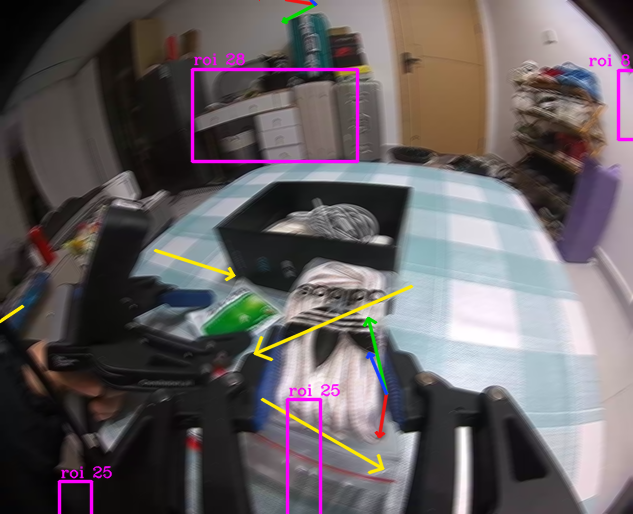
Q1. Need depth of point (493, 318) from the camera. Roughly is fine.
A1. 191 millimetres

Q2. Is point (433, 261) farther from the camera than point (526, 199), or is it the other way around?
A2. point (526, 199)

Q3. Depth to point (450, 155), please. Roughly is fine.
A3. 2048 millimetres

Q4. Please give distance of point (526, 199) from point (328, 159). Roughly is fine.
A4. 1559 millimetres

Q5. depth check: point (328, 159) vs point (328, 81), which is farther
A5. point (328, 159)

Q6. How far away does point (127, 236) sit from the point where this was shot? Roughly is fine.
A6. 92 millimetres

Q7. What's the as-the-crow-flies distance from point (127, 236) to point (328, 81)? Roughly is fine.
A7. 2002 millimetres

